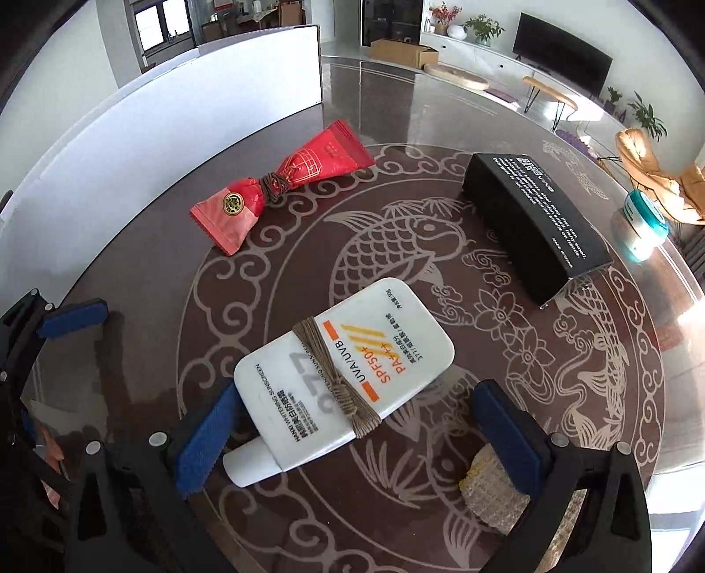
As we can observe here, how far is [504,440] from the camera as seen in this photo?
7.7cm

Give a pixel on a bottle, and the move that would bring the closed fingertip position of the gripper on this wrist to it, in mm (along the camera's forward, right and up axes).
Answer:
(347, 371), offset (-34, -4, 12)

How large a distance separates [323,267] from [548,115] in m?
2.661

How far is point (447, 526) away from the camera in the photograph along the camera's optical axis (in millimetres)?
92

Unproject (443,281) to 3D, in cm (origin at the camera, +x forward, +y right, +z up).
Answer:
(15.2, 5.0, 1.2)

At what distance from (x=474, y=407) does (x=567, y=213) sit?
143 millimetres

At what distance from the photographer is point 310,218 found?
17.3 cm

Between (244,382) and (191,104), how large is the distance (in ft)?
0.659

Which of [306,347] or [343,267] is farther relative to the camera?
[343,267]

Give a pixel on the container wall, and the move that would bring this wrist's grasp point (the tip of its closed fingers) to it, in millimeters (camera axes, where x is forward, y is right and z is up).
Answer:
(185, 106), offset (2, -129, 183)

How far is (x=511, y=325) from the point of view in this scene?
140 mm

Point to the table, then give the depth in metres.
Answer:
(146,282), 0.153 metres

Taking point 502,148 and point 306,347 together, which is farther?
point 502,148

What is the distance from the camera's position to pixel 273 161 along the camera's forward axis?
0.669 ft

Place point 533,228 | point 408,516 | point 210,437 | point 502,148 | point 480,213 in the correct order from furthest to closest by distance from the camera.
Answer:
1. point 502,148
2. point 480,213
3. point 533,228
4. point 408,516
5. point 210,437

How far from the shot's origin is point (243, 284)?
151 millimetres

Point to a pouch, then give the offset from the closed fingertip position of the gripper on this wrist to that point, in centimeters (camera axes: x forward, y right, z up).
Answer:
(282,185), offset (2.4, -4.7, 10.9)

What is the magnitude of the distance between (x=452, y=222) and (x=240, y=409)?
0.552 ft

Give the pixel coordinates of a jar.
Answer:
(643,221)

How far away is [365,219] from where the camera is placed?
0.564 ft

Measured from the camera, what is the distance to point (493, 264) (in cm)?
15.8

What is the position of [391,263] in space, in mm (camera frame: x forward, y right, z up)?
(156, 20, 23)
